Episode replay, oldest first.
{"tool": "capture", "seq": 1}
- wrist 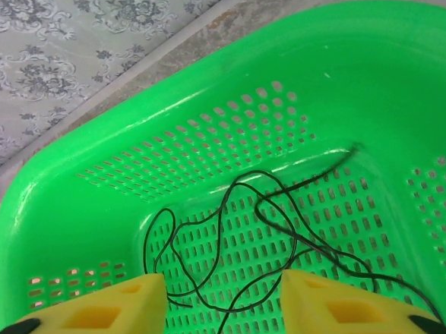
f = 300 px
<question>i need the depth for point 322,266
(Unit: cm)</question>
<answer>18.2 centimetres</answer>
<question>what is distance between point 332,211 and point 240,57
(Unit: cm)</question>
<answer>11.2 centimetres</answer>
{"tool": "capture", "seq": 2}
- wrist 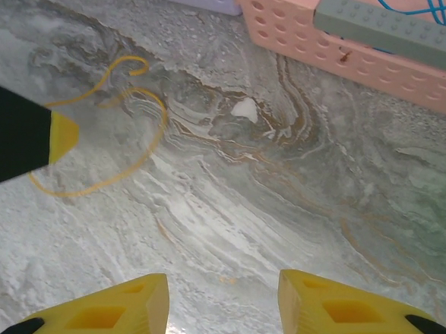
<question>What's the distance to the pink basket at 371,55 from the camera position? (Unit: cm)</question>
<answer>17.3 centimetres</answer>
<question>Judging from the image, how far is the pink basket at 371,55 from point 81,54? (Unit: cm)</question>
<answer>24.4 centimetres</answer>
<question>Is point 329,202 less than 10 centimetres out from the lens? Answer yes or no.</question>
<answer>no</answer>
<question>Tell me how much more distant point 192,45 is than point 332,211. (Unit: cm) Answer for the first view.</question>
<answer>6.8 centimetres</answer>
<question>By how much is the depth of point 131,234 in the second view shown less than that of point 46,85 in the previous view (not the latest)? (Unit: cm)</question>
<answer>5.1 centimetres</answer>
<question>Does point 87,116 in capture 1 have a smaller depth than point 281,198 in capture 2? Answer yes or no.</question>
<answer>no</answer>
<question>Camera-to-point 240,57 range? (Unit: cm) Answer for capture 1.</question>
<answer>12.6 centimetres</answer>
